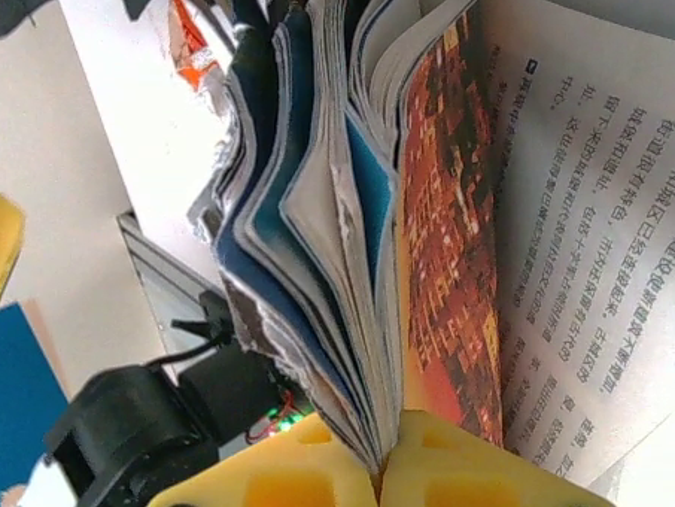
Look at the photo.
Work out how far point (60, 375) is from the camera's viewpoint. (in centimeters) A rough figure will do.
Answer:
Roughly 69 cm.
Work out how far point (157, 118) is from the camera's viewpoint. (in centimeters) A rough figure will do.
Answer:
Roughly 44 cm.
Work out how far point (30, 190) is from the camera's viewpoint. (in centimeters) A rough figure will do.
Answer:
Roughly 61 cm.
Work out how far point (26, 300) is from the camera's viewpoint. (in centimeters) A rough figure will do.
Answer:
Roughly 64 cm.
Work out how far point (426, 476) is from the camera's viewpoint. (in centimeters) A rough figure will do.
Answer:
Roughly 7 cm.
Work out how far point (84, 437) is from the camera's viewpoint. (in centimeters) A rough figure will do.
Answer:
Roughly 38 cm.
